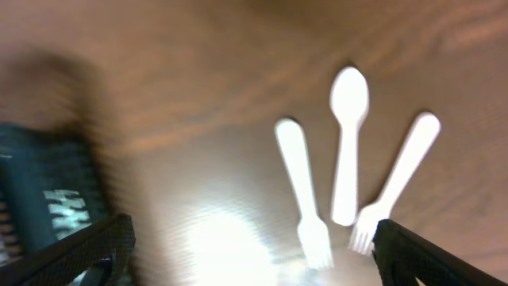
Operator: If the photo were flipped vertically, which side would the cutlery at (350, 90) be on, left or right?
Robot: right
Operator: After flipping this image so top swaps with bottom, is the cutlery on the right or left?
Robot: right
